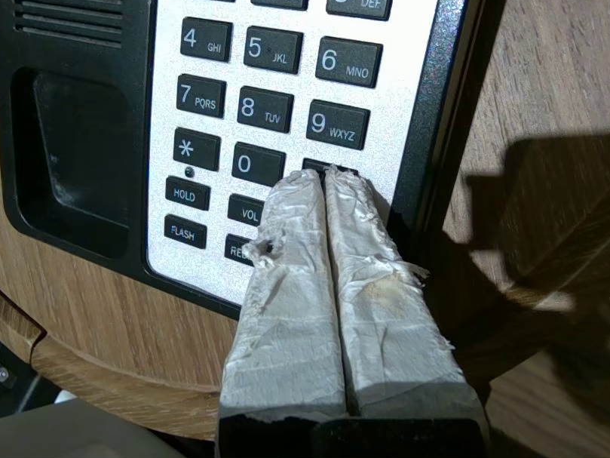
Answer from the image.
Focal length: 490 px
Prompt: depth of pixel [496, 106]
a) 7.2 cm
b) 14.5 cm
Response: b) 14.5 cm

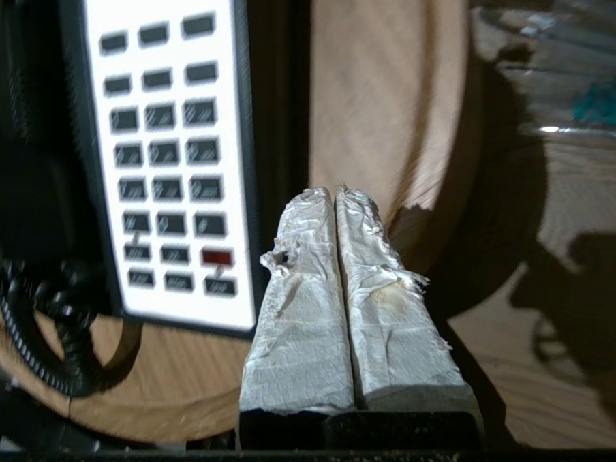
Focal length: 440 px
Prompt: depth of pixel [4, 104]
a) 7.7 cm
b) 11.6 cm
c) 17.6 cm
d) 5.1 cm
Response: c) 17.6 cm

